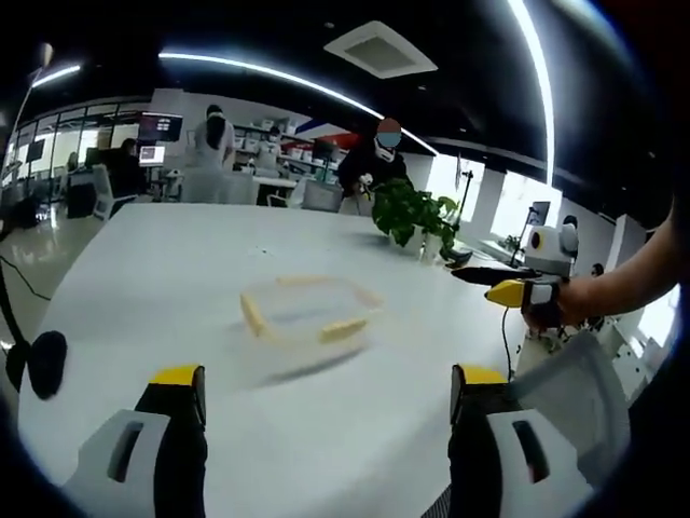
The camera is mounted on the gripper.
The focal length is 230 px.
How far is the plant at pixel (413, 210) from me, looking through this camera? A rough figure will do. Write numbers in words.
Thirty-two inches
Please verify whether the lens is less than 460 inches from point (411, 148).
Yes
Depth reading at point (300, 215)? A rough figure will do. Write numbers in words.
Forty-five inches
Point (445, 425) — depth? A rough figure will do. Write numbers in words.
Eight inches
